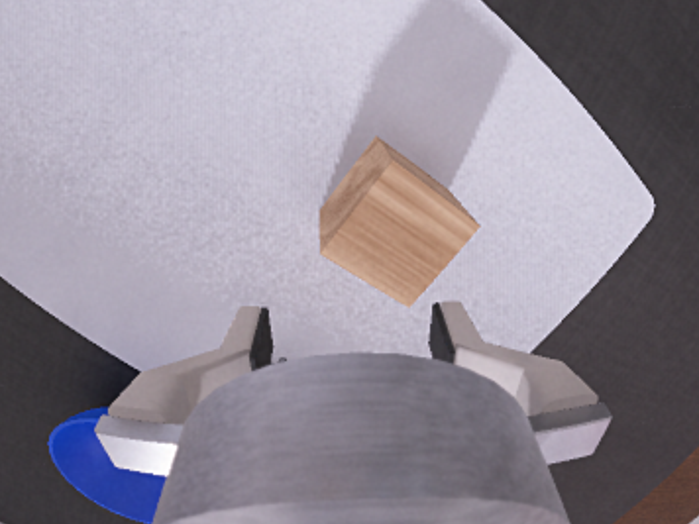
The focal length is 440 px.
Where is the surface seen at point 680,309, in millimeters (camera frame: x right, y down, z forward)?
(248, 42, 261)

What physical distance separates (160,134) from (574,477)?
44.0 cm

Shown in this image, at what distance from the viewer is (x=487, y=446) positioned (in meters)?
0.055

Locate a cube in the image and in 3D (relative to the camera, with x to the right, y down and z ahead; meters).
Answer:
(393, 224), at (0.016, -0.014, 0.161)

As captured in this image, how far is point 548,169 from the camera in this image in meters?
0.202

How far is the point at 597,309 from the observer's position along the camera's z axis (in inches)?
9.82

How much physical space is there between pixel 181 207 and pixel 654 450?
49.2 cm

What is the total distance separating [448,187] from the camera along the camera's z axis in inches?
7.97

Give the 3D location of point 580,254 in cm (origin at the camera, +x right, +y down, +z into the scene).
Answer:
(13.3, -0.2, 22.7)

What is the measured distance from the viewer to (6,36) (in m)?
0.146

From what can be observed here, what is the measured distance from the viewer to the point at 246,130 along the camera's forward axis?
183mm

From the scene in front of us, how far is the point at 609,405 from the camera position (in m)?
0.300

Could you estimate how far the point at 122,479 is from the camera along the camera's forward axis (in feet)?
0.905

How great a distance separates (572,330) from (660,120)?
14.1cm

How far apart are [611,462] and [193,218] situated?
0.428 meters
